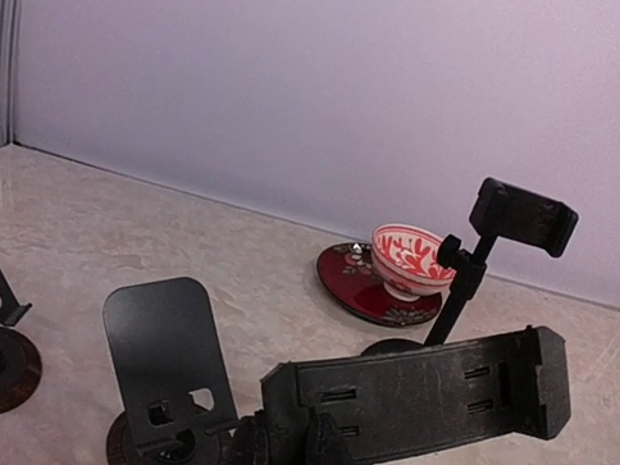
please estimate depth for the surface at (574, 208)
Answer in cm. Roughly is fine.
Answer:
It's 63 cm away.
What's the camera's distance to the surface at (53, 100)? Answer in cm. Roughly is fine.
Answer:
That's 63 cm.
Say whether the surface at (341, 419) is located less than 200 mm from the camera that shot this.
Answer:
yes
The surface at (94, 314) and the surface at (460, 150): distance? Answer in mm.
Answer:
About 512 mm.
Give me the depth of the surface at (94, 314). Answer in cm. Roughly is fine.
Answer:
Depth: 39 cm.
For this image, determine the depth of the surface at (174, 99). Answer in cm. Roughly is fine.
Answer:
Roughly 62 cm.
